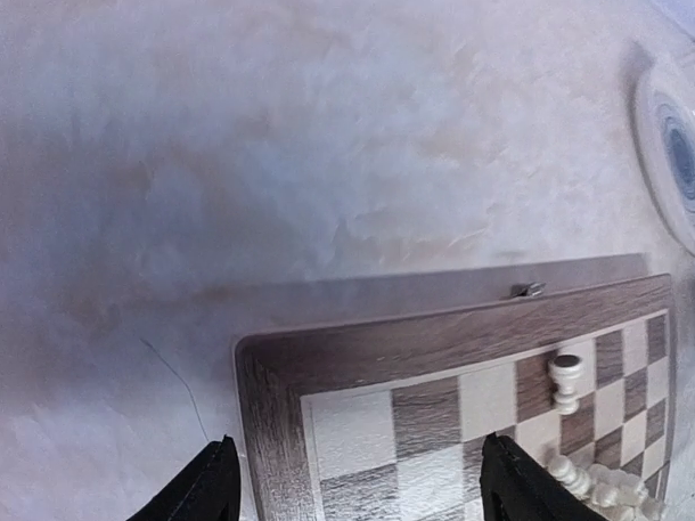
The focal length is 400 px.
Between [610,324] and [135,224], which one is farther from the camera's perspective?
[610,324]

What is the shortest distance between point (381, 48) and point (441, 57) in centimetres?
3.7

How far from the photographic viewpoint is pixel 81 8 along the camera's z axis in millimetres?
139

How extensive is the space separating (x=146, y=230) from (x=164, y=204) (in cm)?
1.3

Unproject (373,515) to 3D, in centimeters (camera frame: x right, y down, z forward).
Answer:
(1.0, 9.9, 13.5)

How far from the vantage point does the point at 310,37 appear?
0.577 feet

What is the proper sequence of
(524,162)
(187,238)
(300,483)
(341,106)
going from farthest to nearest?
(524,162) > (341,106) > (187,238) > (300,483)

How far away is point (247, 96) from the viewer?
0.534 feet

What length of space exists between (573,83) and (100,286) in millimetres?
312

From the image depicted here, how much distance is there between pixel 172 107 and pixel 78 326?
0.097m

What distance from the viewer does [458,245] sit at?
0.189 metres

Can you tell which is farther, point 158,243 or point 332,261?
point 332,261

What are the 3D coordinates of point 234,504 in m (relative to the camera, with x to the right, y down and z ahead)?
(-0.029, 0.063, 0.088)

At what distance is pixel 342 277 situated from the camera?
0.551 ft

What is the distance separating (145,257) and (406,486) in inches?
5.33

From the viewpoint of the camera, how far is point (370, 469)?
0.137 meters

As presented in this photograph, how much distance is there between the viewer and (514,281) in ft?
0.652

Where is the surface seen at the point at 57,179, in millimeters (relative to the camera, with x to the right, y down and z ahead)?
(-118, -33, 133)

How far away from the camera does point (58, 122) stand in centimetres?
13.4

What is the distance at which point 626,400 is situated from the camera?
0.191 m

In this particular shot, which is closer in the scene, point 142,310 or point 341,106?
point 142,310

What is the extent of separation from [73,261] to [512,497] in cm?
16.3

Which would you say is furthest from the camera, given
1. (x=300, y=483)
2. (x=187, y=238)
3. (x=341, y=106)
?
(x=341, y=106)
